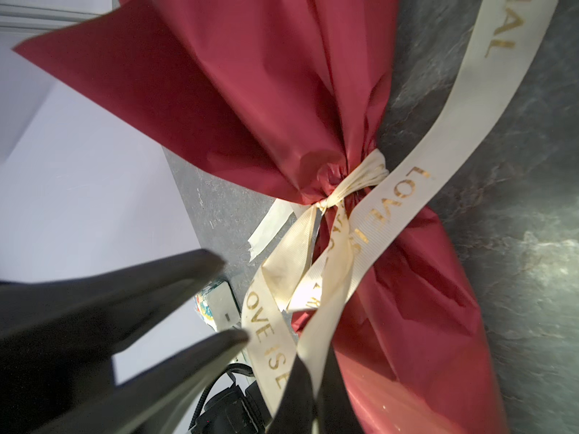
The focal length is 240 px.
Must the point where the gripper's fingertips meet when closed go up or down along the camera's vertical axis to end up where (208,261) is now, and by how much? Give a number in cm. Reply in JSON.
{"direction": "up", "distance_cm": 3.3}

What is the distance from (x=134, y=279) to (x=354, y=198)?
95 millimetres

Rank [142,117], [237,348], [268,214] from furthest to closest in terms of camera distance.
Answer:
[268,214], [142,117], [237,348]

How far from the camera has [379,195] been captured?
0.11m

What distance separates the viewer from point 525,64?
3.35 inches

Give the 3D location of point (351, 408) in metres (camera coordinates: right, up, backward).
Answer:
(0.016, -0.044, -0.061)

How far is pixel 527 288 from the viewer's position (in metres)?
0.11

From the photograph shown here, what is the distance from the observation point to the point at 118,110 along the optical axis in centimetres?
11.8

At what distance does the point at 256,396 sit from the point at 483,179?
1.352ft

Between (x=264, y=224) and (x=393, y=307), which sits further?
(x=264, y=224)

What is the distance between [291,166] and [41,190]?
0.68m

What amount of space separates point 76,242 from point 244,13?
0.66 meters

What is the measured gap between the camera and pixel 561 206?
0.296 ft

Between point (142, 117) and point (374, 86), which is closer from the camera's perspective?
point (374, 86)

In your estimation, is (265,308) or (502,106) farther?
(265,308)

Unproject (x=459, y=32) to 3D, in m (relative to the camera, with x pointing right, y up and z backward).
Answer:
(0.076, 0.077, -0.098)

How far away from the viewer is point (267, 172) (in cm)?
13.3

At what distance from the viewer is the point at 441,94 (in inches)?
4.40

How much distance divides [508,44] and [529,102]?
0.93 inches

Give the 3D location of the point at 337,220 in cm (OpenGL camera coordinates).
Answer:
(2.4, -0.1, -11.8)

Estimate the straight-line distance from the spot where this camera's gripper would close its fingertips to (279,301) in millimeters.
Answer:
56

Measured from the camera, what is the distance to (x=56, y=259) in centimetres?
56.4

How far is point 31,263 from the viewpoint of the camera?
0.55 m

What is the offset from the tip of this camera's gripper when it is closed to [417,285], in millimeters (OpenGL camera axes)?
(46, 20, -4)

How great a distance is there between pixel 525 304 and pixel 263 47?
0.17 metres

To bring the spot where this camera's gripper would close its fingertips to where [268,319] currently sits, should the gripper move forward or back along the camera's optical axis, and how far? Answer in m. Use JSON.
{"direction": "forward", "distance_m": 0.049}

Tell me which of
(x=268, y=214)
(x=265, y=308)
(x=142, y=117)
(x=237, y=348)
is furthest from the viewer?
(x=268, y=214)
